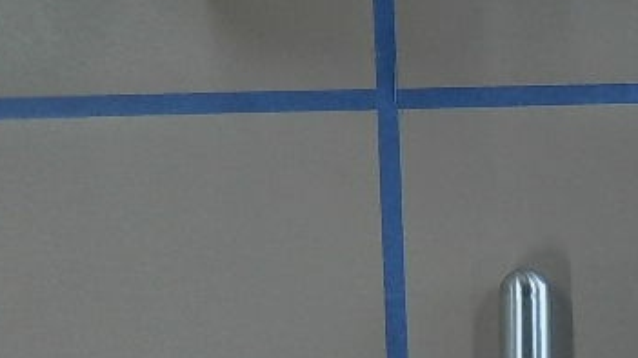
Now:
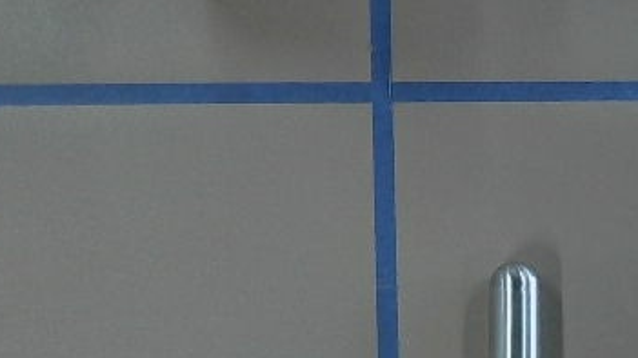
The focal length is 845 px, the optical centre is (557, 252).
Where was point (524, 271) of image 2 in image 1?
[533, 278]
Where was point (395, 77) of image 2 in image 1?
[400, 83]
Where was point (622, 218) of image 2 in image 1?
[632, 223]
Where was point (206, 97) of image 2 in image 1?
[209, 107]
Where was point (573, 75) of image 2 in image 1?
[580, 78]
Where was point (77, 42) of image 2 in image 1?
[77, 53]
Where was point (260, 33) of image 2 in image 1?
[263, 41]
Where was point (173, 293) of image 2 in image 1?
[180, 306]
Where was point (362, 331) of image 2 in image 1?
[371, 341]
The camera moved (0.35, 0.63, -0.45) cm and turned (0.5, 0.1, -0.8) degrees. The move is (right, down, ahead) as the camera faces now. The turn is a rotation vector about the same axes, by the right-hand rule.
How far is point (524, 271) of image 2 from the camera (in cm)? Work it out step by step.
In image 1: (533, 278)
Lens distortion: small
Without the rotation = (533, 278) rotated by (-0.5, -0.1, 0.8) degrees = (531, 285)
Shift in y = 285 − 271 = 14 px
Pixels from centre = 285 − 252 = 33 px
Depth = (focal length × move down − pixels from centre × move ahead) / shift = (845 × 0.63 − 33 × (-0.45)) / 14 = (532.35 − (-14.85)) / 14 = 547.2 / 14 = 39.1 cm
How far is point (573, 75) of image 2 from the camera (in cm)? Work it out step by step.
In image 1: (580, 78)
Lens distortion: small
Without the rotation = (580, 78) rotated by (-0.5, -0.1, 0.8) degrees = (581, 86)
Shift in y = 86 − 75 = 11 px
Pixels from centre = 86 − 252 = -166 px
Depth = (focal length × move down − pixels from centre × move ahead) / shift = (845 × 0.63 − (-166) × (-0.45)) / 11 = (532.35 − 74.7) / 11 = 457.65 / 11 = 41.6 cm
